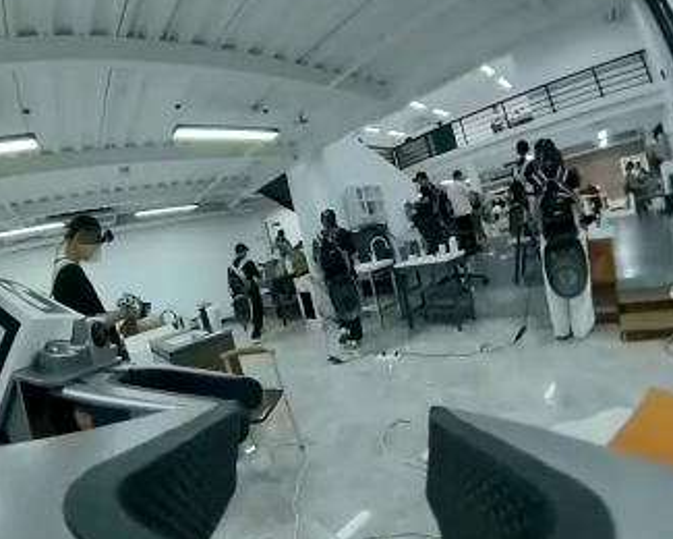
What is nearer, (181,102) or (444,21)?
(444,21)

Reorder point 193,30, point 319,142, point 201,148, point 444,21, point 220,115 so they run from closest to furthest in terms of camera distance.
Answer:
point 193,30 < point 444,21 < point 220,115 < point 201,148 < point 319,142

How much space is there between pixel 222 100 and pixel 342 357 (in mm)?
2932

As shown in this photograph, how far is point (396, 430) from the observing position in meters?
1.742

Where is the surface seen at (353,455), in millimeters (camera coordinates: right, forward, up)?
(97, 1608, -1041)

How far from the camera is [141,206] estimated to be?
439.5 cm

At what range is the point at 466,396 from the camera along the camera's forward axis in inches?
73.57

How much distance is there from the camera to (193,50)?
1826 millimetres

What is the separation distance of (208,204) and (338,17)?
11.999 ft

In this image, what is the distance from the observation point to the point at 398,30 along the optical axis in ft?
7.244

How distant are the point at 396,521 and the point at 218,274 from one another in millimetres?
4500

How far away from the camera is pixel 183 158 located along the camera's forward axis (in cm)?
359.8

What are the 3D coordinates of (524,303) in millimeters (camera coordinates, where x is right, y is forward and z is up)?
(1904, 2883, -355)

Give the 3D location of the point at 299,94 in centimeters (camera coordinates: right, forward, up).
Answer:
(-40.4, 312.4, 192.6)

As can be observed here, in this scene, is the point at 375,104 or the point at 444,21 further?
the point at 375,104

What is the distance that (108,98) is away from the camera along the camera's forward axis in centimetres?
211.4

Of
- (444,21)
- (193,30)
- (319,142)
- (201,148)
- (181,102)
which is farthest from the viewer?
(319,142)

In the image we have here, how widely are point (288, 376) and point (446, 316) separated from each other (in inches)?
76.60

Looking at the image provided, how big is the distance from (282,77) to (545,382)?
300.6 cm

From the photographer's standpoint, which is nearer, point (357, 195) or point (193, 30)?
point (193, 30)

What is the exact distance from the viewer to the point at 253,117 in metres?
3.387

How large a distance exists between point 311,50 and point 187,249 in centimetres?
353.5

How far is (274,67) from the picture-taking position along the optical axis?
90.24 inches
